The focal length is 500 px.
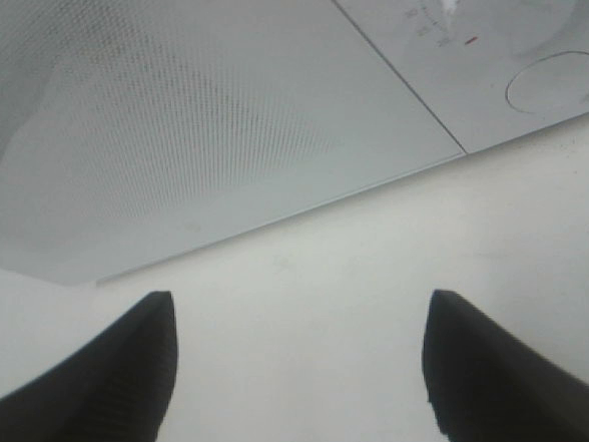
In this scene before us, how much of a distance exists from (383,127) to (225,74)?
7.6 cm

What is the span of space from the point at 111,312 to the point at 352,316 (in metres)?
0.250

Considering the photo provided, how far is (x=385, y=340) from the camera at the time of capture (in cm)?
25.8

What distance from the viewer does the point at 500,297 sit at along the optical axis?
0.230 m

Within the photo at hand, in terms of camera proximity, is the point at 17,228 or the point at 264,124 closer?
the point at 264,124

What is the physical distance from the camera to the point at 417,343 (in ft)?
0.809

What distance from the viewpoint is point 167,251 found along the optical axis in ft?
1.183

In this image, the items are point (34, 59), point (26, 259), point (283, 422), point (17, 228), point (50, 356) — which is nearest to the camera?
point (34, 59)

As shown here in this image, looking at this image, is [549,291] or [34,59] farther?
[549,291]

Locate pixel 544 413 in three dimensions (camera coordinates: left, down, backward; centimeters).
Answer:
(-3.5, 2.7, -7.2)

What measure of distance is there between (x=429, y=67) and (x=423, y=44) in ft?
0.042

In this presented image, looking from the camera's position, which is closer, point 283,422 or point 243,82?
point 243,82

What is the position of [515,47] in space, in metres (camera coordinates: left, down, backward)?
(-0.072, -0.057, -0.162)

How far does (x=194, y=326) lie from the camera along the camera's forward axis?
352 millimetres

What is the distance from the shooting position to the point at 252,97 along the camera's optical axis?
21.1 centimetres

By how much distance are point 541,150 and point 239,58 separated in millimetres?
153

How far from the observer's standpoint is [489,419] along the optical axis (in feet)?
0.294

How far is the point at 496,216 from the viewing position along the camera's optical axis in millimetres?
245

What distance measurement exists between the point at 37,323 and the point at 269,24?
18.27 inches

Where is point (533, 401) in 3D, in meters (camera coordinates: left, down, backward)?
(-0.035, 0.027, -0.076)

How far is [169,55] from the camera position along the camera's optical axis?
0.189m

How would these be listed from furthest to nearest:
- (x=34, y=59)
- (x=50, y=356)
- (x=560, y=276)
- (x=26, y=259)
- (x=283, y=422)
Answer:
(x=50, y=356) → (x=26, y=259) → (x=283, y=422) → (x=560, y=276) → (x=34, y=59)

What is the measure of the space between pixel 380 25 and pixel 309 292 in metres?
0.169
